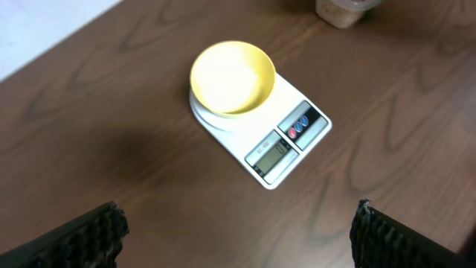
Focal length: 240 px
Judging by the image, how wide do you think the pale-yellow bowl is?
=> 11.5 cm
depth from camera for the display
=> 36.5 cm
Depth of the pale-yellow bowl from the viewer?
=> 37.9 cm
